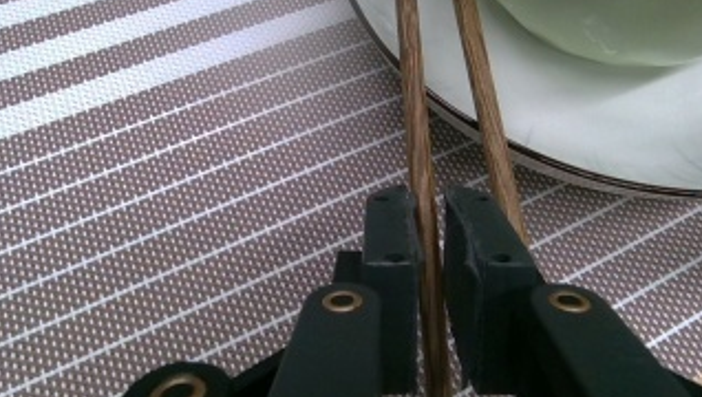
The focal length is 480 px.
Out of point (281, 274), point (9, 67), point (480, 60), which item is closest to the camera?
point (480, 60)

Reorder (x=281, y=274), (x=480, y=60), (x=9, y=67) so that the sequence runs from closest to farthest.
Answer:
1. (x=480, y=60)
2. (x=281, y=274)
3. (x=9, y=67)

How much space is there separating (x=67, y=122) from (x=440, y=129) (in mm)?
118

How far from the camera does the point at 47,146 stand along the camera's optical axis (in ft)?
0.50

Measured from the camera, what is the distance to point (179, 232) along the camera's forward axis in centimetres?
14.1

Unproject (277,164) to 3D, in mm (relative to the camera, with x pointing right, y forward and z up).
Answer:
(-22, 149, 11)

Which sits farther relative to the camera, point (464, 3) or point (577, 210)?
point (577, 210)

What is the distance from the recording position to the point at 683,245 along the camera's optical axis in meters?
0.14

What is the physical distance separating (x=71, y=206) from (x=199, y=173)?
0.122 ft

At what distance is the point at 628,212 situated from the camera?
0.464ft

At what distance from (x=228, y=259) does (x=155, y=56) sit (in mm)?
78

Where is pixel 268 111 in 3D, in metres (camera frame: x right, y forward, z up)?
(-0.026, 0.157, 0.028)

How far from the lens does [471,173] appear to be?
5.81 inches

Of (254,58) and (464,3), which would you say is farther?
(254,58)

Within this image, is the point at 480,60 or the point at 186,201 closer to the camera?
the point at 480,60

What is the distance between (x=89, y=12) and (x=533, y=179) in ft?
0.54

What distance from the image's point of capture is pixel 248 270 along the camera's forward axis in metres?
0.14

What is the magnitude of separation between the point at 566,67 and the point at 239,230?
0.12m

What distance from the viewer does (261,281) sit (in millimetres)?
135

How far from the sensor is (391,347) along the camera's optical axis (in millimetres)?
74

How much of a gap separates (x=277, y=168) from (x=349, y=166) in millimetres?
22

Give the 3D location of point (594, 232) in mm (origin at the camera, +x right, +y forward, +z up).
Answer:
(73, 139, -10)

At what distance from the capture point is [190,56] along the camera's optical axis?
16.6cm
